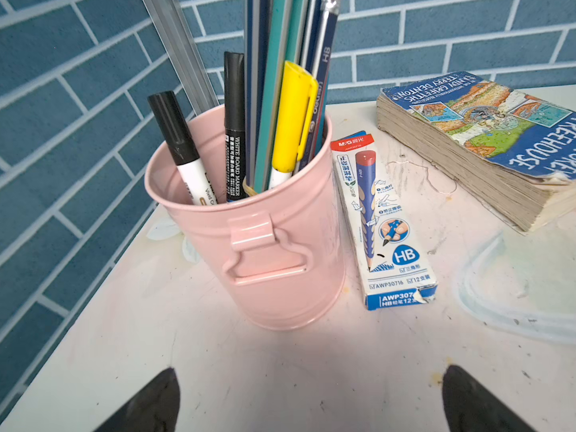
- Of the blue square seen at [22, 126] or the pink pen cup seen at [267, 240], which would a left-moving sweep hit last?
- The blue square.
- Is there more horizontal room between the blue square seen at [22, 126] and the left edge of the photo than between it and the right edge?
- No.
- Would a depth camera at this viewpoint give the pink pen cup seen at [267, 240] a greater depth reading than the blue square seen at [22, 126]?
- No.
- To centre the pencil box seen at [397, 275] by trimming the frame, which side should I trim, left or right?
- Left.
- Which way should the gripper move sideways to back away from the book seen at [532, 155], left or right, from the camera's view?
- Left.
